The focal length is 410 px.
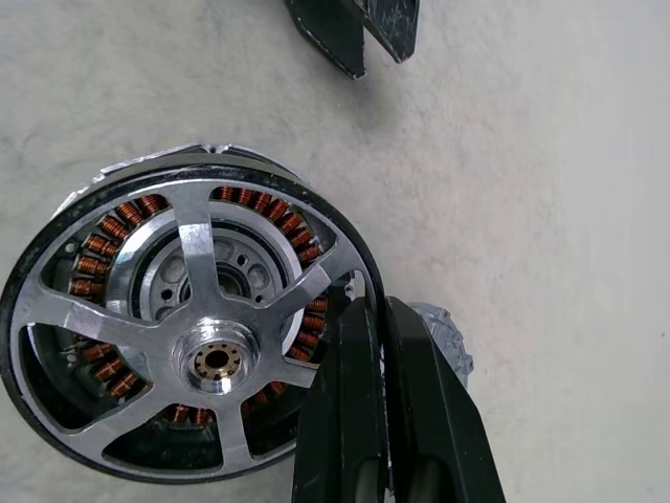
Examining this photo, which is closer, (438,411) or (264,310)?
(438,411)

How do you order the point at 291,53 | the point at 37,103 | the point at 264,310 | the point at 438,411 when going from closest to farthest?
the point at 438,411 → the point at 264,310 → the point at 37,103 → the point at 291,53

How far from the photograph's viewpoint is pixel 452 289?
0.185m

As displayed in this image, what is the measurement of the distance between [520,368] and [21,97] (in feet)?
0.724

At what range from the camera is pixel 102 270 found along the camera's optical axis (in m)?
0.085

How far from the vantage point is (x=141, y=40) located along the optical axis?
0.131 metres

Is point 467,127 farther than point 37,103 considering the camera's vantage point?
Yes

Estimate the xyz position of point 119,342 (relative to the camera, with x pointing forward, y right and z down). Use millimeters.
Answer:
(82, -42, 18)

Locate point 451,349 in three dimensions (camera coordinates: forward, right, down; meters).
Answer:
(0.113, 0.034, 0.027)

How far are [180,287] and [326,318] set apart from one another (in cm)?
3.3

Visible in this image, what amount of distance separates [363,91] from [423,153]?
3.8cm

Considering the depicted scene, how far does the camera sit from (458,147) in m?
0.197

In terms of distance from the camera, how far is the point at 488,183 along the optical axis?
20.3 centimetres

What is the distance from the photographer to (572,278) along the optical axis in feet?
0.734

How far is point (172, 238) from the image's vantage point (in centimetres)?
8.8

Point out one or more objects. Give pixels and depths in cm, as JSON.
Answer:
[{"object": "shiny spoked rotor", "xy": [217, 361], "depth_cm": 8.9}, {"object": "motor housing", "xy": [99, 248], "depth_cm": 8.3}]

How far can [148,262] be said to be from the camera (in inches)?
3.47

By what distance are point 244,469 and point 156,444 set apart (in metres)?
0.021
